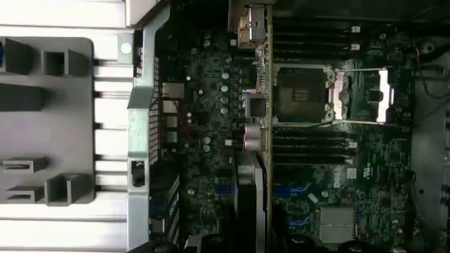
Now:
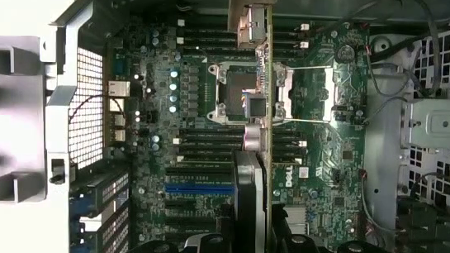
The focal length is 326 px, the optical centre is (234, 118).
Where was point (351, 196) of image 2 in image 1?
[398, 197]
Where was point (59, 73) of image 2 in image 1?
[134, 75]
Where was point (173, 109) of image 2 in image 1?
[224, 111]
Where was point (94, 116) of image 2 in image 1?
[154, 117]
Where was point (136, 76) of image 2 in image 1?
[188, 78]
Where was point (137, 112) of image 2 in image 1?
[189, 114]
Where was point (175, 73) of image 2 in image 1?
[226, 75]
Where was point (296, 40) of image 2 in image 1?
[346, 43]
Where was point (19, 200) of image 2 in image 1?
[71, 201]
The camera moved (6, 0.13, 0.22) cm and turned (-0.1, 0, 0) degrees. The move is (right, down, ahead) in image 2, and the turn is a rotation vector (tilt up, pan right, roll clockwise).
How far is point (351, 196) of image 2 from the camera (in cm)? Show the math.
In image 1: (398, 197)
Lens distortion: small
Corrected for the turn = (398, 197) rotated by (0.1, 0, 0) degrees = (398, 196)
Disparity in x = 398 − 351 = 47 px
Pixels from centre = 398 − 234 = 164 px
Depth = (focal length × move right − pixels from centre × move ahead) / disparity = (326 × 6 − 164 × 0.22) / 47 = (1956 − 36.08) / 47 = 1919.92 / 47 = 40.8 cm
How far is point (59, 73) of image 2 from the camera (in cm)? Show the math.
In image 1: (134, 75)
Lens distortion: small
Corrected for the turn = (134, 75) rotated by (0.1, 0, 0) degrees = (134, 74)
Disparity in x = 134 − 59 = 75 px
Pixels from centre = 134 − 234 = -100 px
Depth = (focal length × move right − pixels from centre × move ahead) / disparity = (326 × 6 − (-100) × 0.22) / 75 = (1956 − (-22)) / 75 = 1978 / 75 = 26.4 cm
